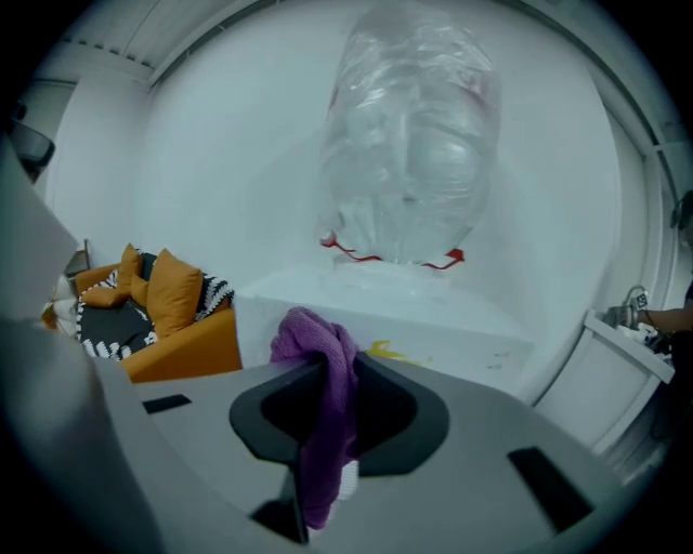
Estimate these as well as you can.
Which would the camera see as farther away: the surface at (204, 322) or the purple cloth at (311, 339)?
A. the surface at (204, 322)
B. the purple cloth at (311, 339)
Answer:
A
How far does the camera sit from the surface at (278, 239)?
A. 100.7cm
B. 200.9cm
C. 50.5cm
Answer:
C
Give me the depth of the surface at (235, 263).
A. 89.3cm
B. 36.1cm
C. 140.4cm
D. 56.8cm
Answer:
D
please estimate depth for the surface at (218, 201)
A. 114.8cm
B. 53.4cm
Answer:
B
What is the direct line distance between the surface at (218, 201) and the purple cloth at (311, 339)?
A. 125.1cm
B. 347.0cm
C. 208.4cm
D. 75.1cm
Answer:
D
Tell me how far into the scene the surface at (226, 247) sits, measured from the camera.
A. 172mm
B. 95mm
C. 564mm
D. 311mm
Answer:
C
